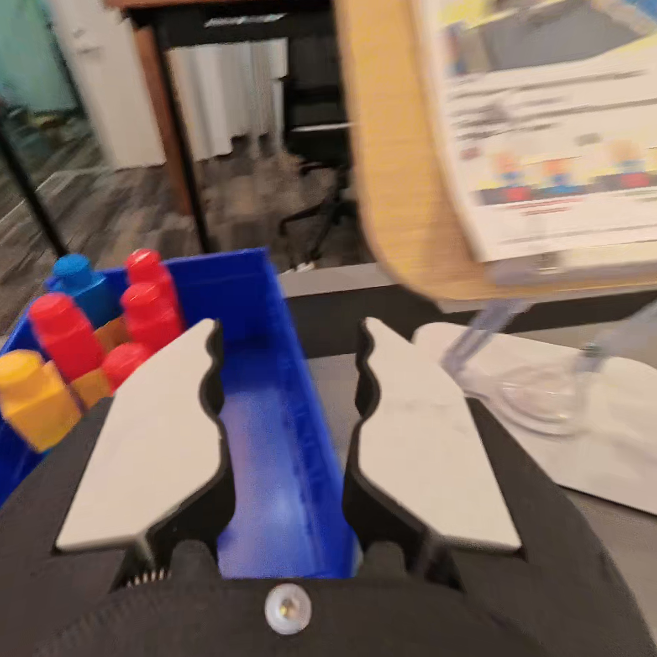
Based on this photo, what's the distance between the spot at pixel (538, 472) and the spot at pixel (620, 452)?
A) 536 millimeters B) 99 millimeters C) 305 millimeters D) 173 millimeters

C

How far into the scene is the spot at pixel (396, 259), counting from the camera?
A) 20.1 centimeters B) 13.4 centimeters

A

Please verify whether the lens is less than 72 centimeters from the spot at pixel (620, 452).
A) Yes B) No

A

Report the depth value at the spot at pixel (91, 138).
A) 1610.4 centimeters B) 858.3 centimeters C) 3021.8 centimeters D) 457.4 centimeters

D

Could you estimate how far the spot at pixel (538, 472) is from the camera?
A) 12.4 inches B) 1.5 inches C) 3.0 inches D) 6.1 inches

C

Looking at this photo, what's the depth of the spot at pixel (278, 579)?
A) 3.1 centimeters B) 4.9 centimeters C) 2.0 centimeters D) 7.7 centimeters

B

